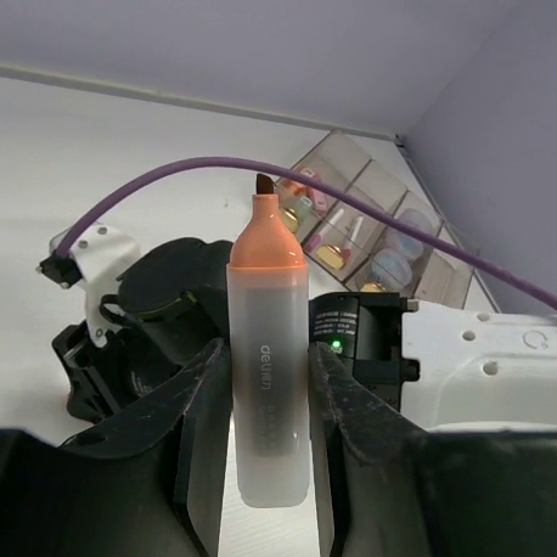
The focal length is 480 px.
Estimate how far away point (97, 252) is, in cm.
30.3
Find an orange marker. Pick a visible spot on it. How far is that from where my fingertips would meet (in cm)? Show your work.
Where the fingertips would meet: pixel (270, 350), depth: about 14.9 cm
Orange marker: pixel (268, 268), depth: about 13.5 cm
Ahead = object depth - fingertip depth = 13.5 - 14.9 = -1.4 cm
Right of the fingertips: about 0.0 cm
Down from the fingertips: about -2.5 cm
Distance = sqrt(ahead^2 + right^2 + down^2) = sqrt((-1.4)^2 + 0.0^2 + (-2.5)^2) = 2.9 cm
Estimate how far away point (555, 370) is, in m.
0.241
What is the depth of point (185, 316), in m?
0.239
